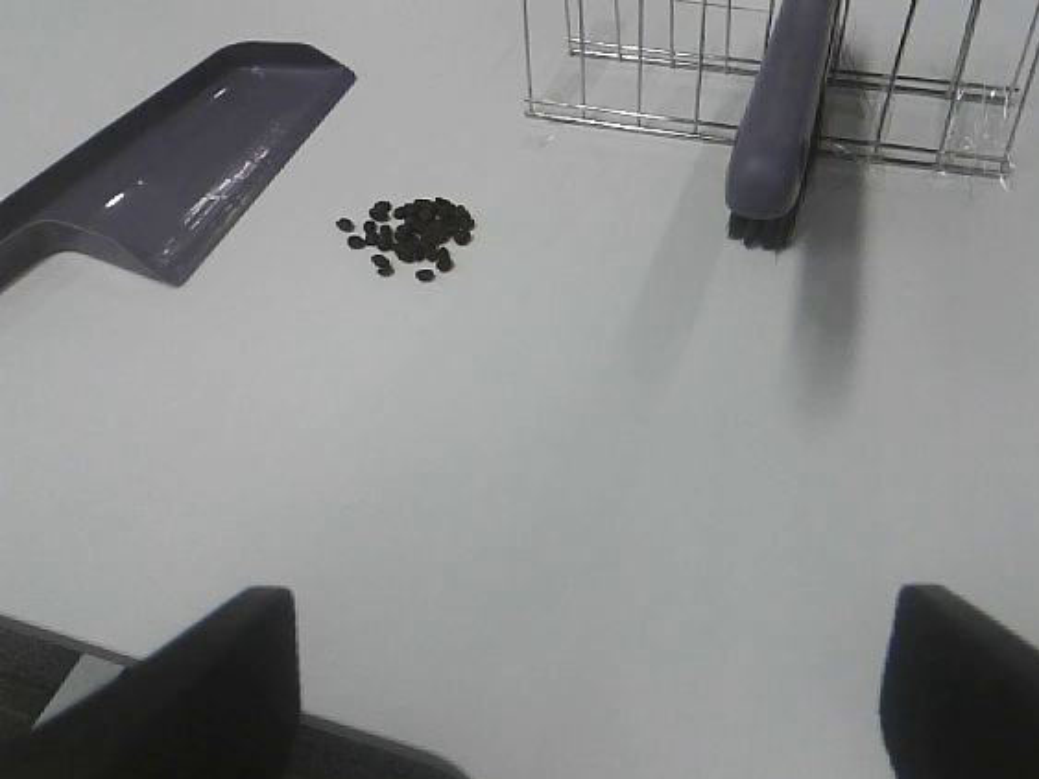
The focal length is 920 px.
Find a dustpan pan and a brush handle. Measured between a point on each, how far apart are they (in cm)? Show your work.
Dustpan pan: at (141, 198), depth ≈ 56.2 cm
Brush handle: at (772, 146), depth ≈ 34.6 cm
Gap in the image plane ≈ 34.0 cm
Depth gap = 56.2 - 34.6 = 21.6 cm
Total distance = √(gap in the image plane² + depth gap²) = √(34.0² + 21.6²) = 40.3 cm
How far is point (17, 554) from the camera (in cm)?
40.4
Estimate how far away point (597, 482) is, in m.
0.41
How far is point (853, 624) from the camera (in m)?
0.37
